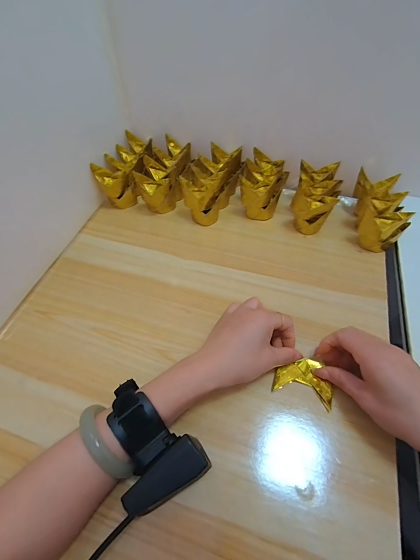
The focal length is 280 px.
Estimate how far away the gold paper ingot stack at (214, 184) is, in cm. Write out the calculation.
Endpoints: (241, 147), (192, 219)
Physical size: about 14.3 cm
Size in pixels = sqrt((241 - 192)^2 + (219 - 147)^2) = 87 px
Depth = focal length * physical size / size in pixels = 280 * 14.3 / 87 = 46.0 cm
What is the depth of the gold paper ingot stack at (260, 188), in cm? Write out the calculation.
Endpoints: (270, 158), (247, 218)
Physical size: about 10.4 cm
Size in pixels = sqrt((270 - 247)^2 + (218 - 158)^2) = 64 px
Depth = focal length * physical size / size in pixels = 280 * 10.4 / 64 = 45.5 cm
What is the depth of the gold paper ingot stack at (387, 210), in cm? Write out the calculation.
Endpoints: (363, 167), (363, 249)
Physical size: about 11.8 cm
Size in pixels = 249 - 167 = 82 px
Depth = focal length * physical size / size in pixels = 280 * 11.8 / 82 = 40.3 cm
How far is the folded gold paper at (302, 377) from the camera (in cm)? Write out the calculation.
Endpoints: (274, 372), (333, 394)
Physical size: about 6.6 cm
Size in pixels = sqrt((333 - 274)^2 + (394 - 372)^2) = 63 px
Depth = focal length * physical size / size in pixels = 280 * 6.6 / 63 = 29.3 cm
